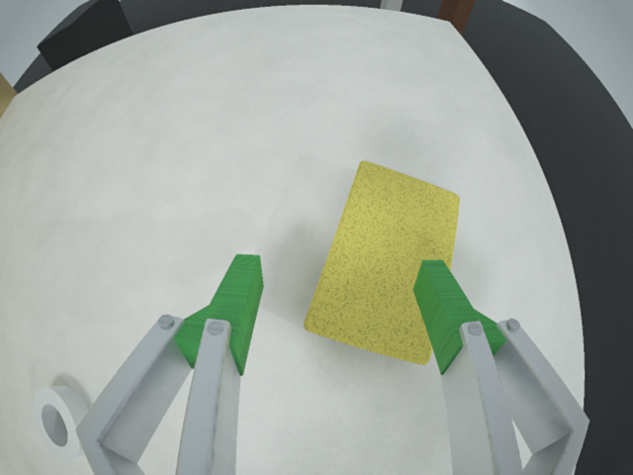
[request] What's the camera depth reading for the spot at (49, 263) in centimeters? Round it.
[reply] 15
[request] What's the camera depth reading for the sponge located at (383, 263) in centimeters? Round it.
[reply] 13
[request] What's the camera depth reading for the spot at (469, 262) in centimeters? Round it.
[reply] 16
[request] What's the camera depth reading for the spot at (551, 329) in centimeters? Round it.
[reply] 14
[request] What's the camera depth reading for the spot at (287, 121) in centimeters? Round it.
[reply] 19
[request] What's the camera depth reading for the spot at (355, 232) in centimeters? Round it.
[reply] 14
[request] How far off is the spot at (257, 190) from whoever took this picture in centimeters? Round it.
[reply] 17
